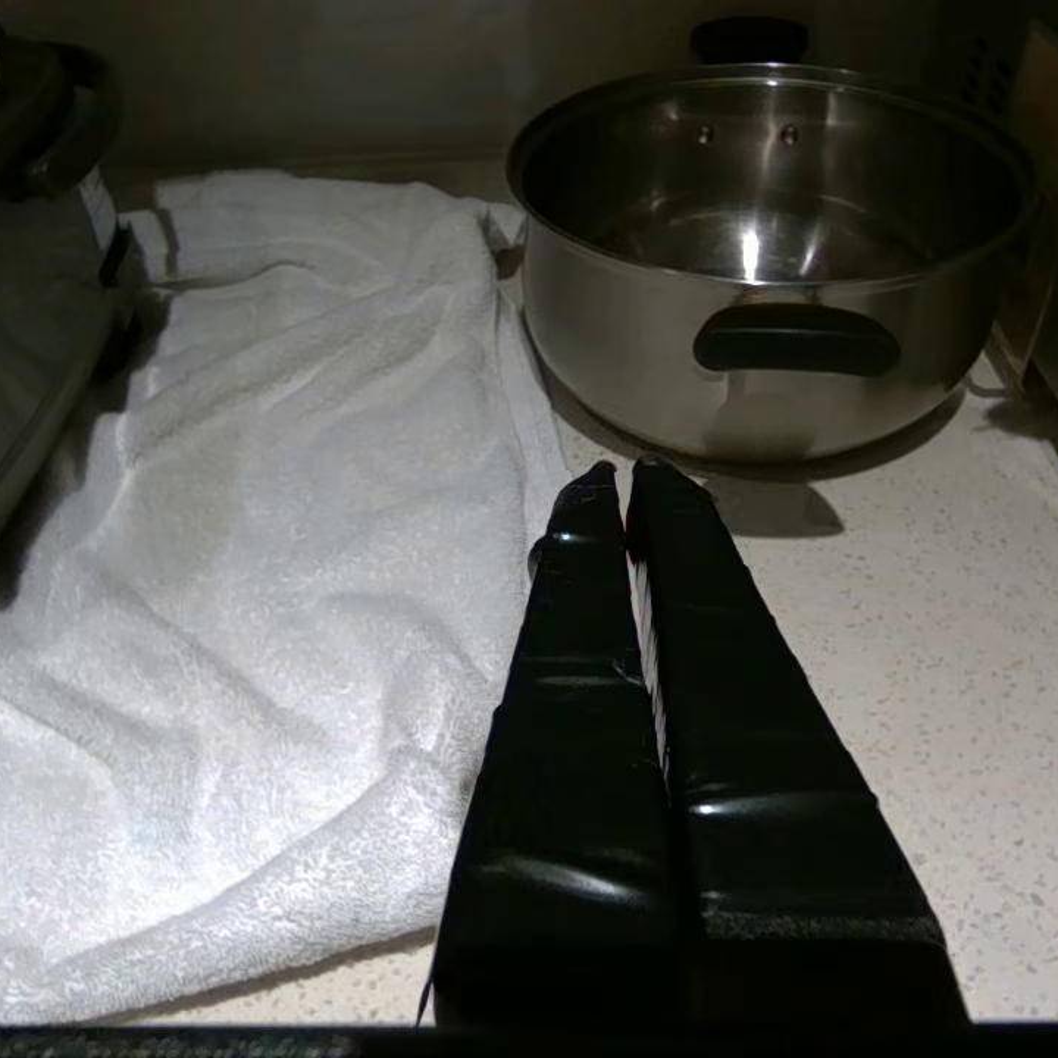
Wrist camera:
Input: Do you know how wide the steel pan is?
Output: 0.211 m.
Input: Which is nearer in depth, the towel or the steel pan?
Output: The towel.
